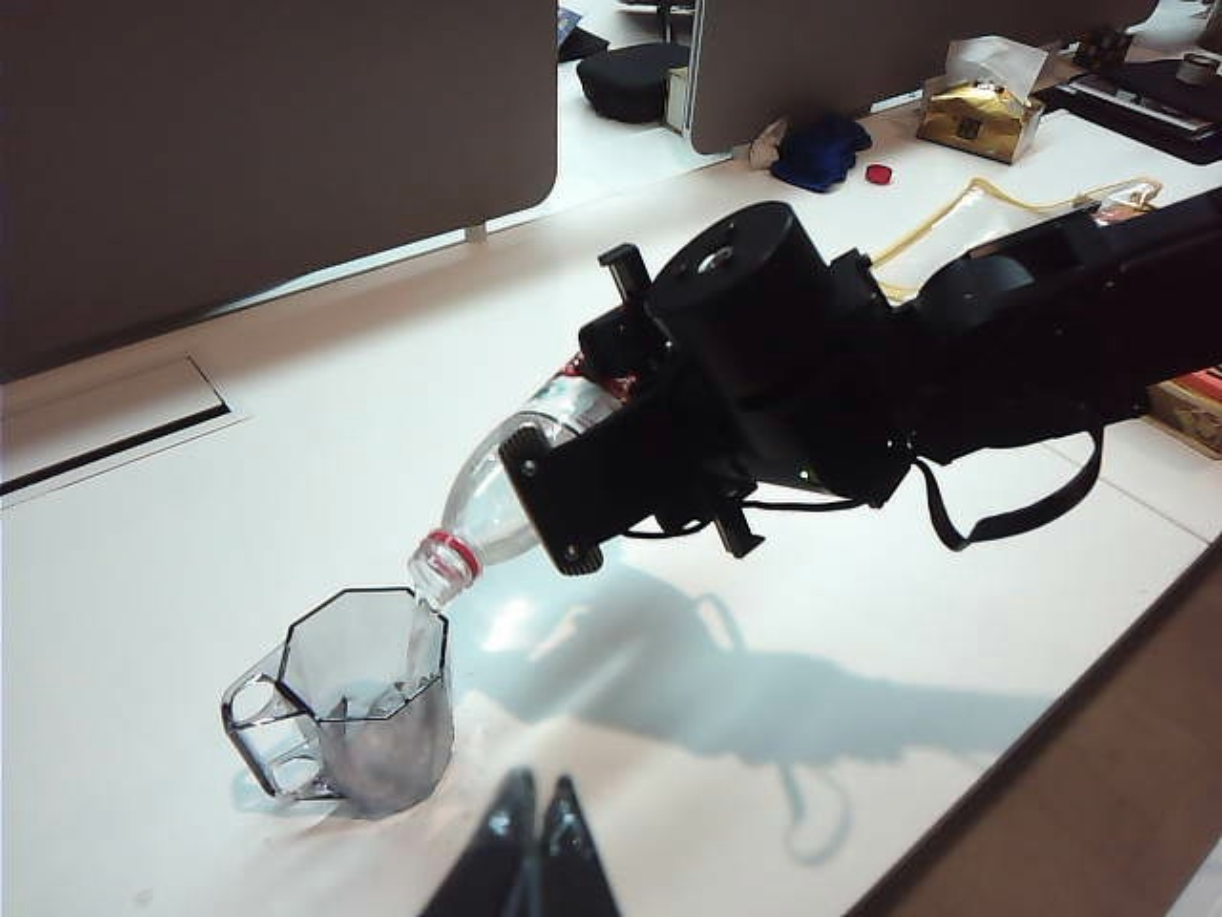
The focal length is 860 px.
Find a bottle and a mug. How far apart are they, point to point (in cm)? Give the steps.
Bottle: at (485, 530), depth ≈ 41.6 cm
Mug: at (375, 746), depth ≈ 41.5 cm
Difference across the image ≈ 11.5 cm
Depth difference = 41.6 - 41.5 = 0.1 cm
Total distance = sqrt(difference across the image^2 + depth difference^2) = sqrt(11.5^2 + 0.1^2) = 11.5 cm
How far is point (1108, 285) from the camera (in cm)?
28.7
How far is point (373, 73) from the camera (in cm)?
73.4
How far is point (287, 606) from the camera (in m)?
0.56
